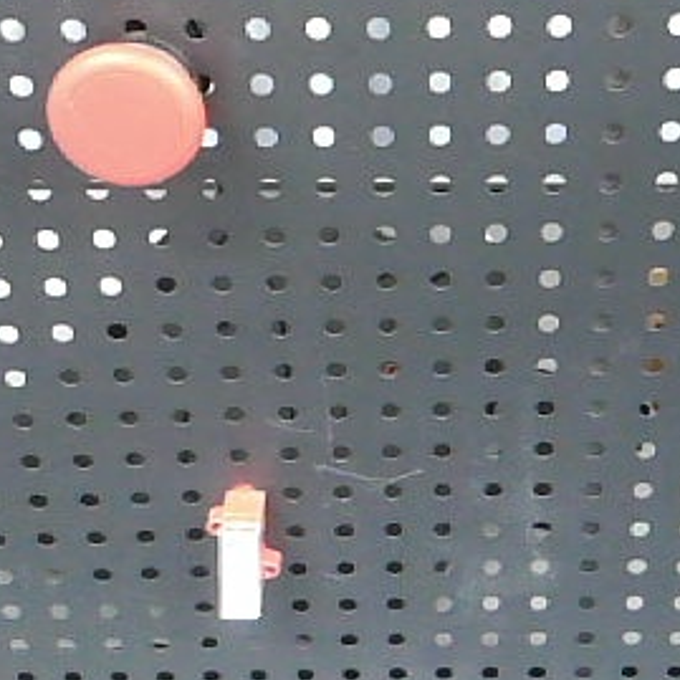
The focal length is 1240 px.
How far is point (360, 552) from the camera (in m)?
0.406
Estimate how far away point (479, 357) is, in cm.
37.3
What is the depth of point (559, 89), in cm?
33.5
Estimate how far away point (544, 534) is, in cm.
40.4
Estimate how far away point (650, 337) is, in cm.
36.9
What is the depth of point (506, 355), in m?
0.372
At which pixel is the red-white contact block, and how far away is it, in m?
(246, 559), 0.383 m
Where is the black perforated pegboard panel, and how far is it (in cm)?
(256, 163), 34.2 cm
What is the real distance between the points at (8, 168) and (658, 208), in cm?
18.0
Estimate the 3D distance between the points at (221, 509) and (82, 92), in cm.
15.6
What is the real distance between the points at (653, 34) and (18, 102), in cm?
16.9
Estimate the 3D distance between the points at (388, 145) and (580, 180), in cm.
5.4
